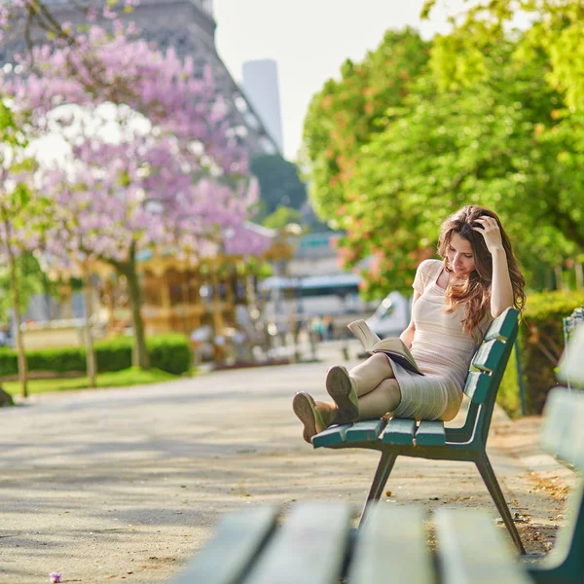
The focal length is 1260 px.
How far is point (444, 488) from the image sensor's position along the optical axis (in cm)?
699

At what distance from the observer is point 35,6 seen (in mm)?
17109

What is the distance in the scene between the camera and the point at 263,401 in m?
16.4

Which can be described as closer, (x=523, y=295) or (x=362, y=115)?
(x=523, y=295)

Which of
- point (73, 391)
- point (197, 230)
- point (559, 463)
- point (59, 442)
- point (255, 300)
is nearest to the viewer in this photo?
point (559, 463)

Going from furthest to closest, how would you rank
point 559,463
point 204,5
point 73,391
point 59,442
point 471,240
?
point 204,5 → point 73,391 → point 59,442 → point 559,463 → point 471,240

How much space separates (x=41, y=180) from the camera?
27.7 metres

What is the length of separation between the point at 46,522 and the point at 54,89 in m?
18.7

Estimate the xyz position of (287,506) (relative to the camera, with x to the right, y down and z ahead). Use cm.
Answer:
(-2, 110, 644)

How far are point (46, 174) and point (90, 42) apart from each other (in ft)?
18.8

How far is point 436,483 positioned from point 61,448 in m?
4.69

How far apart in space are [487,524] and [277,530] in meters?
0.52

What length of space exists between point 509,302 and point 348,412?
2.81ft

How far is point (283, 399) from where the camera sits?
16.5 meters

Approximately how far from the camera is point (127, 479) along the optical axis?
26.8 feet

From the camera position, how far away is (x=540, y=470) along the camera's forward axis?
25.6 feet

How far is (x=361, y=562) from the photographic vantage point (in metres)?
2.26

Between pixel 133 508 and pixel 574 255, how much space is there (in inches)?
1105

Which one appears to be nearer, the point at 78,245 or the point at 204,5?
the point at 78,245

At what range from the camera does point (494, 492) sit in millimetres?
4793

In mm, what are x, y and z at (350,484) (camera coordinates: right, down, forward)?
(342, 1118, 7309)

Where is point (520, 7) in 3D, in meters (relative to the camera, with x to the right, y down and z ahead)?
(2.53, -3.15, 13.91)

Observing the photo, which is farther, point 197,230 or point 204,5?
point 204,5
